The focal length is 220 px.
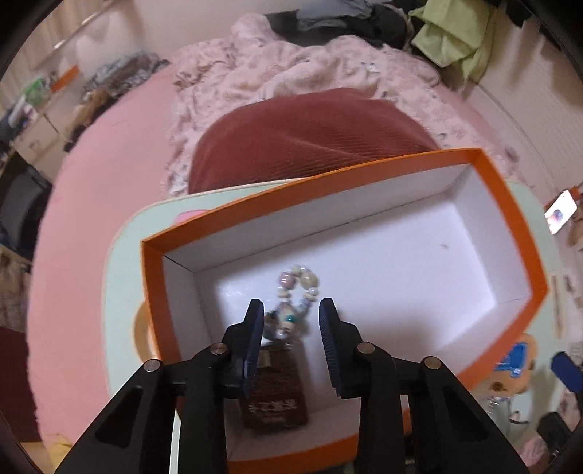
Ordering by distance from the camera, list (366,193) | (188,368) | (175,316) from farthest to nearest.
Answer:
(366,193) → (175,316) → (188,368)

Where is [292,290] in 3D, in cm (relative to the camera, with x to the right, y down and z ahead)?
(0.1, 2.9, 15.1)

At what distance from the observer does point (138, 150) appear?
48.8cm

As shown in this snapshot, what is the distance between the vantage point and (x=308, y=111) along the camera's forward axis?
19.4 centimetres

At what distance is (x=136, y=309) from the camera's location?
0.494ft

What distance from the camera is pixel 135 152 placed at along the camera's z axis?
487 millimetres

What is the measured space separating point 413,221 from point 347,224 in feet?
0.192

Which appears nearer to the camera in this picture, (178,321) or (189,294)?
(178,321)

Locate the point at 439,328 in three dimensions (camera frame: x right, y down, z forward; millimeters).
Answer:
(114, 61, 137)

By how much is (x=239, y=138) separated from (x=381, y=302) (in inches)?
7.49

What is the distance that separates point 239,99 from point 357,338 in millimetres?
493

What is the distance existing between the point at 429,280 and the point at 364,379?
12.1 centimetres

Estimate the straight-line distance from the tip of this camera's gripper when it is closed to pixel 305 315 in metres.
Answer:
0.020

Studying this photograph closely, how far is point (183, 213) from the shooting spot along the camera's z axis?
0.179 meters

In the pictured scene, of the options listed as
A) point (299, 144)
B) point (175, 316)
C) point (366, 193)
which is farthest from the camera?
point (299, 144)

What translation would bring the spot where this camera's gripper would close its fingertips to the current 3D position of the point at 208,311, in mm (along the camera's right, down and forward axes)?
(-57, 9, 15)

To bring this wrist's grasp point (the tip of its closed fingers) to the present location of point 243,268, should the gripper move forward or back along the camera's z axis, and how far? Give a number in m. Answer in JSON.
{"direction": "forward", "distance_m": 0.025}

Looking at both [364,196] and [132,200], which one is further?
[132,200]

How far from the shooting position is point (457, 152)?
0.371 feet

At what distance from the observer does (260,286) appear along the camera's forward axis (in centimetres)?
15.1

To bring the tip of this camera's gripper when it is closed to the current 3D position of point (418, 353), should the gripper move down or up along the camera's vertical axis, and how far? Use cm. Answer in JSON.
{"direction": "down", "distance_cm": 4.2}

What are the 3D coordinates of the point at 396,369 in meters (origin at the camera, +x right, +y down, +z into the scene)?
(0.038, 0.043, 0.066)

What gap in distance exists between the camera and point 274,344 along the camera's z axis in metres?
0.130

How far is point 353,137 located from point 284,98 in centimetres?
9.7

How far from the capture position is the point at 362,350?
2.84 inches

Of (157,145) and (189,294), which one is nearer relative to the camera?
(189,294)

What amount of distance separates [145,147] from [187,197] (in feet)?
1.628
